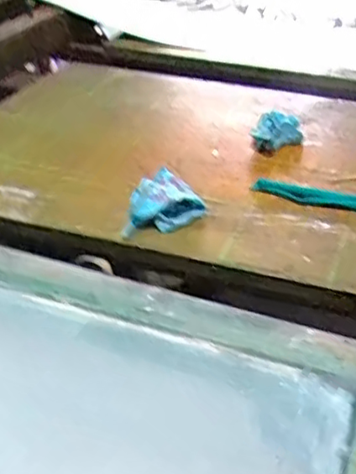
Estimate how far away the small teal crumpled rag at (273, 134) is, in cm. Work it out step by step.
Edges: (250, 133), (303, 133)
True size ≈ 6.3 cm
Apparent size = 303 - 250 = 53 px
Focal length ≈ 620 px
Depth = focal length × true size / apparent size = 620 × 6.3 / 53 = 73.7 cm
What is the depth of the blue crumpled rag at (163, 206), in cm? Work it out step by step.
Edges: (129, 205), (206, 205)
True size ≈ 7.7 cm
Apparent size = 206 - 129 = 77 px
Depth = focal length × true size / apparent size = 620 × 7.7 / 77 = 62.0 cm
